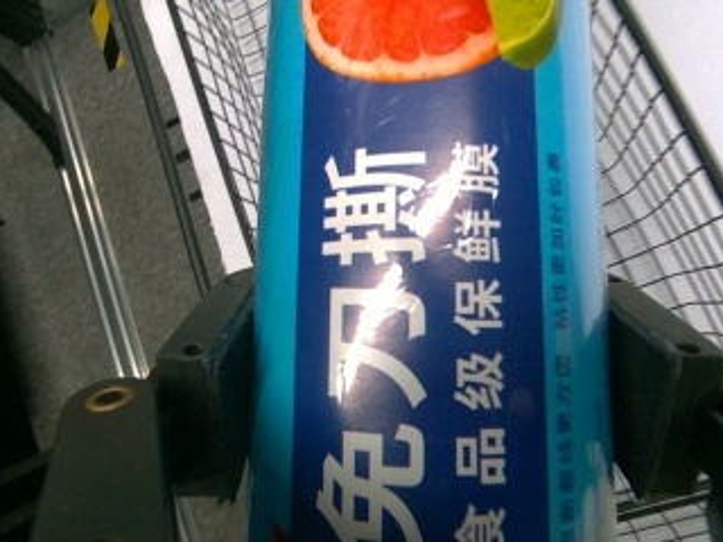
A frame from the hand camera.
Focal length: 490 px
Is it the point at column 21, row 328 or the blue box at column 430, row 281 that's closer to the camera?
the blue box at column 430, row 281
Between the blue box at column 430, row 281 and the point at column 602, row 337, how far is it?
~28mm
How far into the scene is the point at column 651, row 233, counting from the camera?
~209mm
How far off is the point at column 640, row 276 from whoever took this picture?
~209mm
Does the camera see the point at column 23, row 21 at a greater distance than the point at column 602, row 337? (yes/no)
yes
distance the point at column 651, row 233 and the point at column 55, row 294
~1271mm
